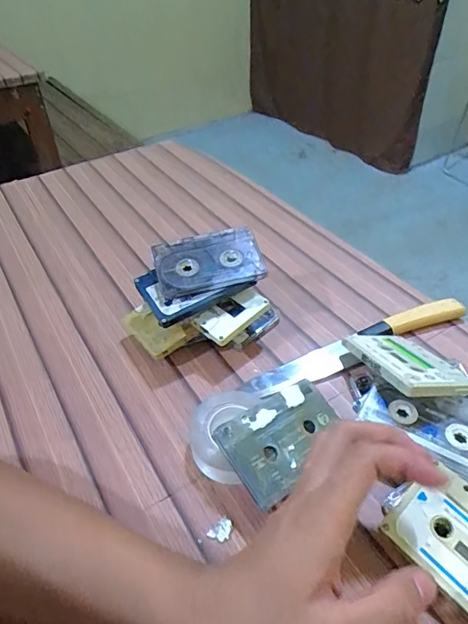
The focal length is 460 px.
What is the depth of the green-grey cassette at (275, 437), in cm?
34.1
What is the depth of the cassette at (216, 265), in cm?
42.9
